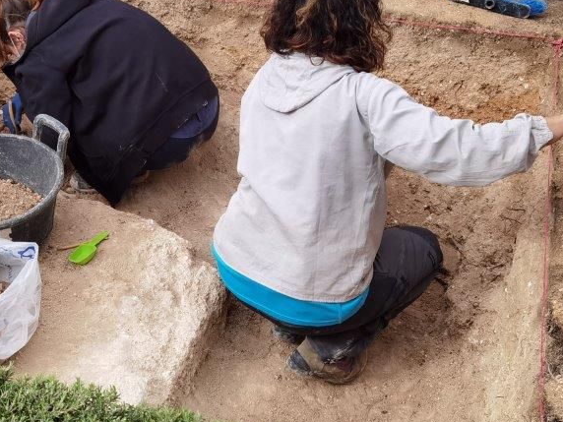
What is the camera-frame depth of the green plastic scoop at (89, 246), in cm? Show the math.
Edges: (69, 261), (109, 233)
True size across the line of sight ≈ 21.9 cm
Size in the image = √((109 - 69)² + (261 - 233)²) = 49 px
Focal length ≈ 810 px
Depth = focal length × true size / size in the image = 810 × 21.9 / 49 = 362.0 cm
